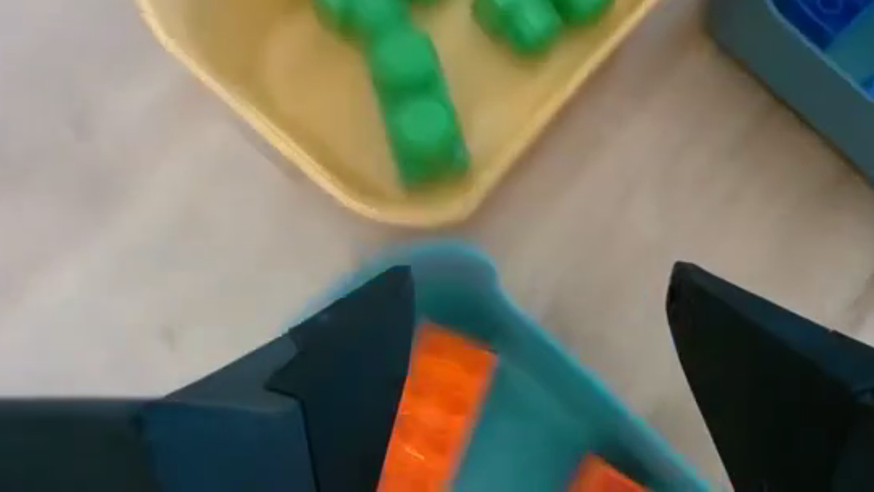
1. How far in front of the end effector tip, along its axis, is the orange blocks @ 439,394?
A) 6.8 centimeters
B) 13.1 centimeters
A
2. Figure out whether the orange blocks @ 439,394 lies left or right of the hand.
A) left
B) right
A
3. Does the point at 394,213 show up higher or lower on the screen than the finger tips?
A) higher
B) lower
A
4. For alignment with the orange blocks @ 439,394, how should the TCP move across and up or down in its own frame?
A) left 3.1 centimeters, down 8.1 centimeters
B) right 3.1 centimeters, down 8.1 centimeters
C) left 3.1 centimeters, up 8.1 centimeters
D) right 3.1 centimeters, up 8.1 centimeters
A
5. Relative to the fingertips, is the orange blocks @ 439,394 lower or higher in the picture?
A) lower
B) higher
A
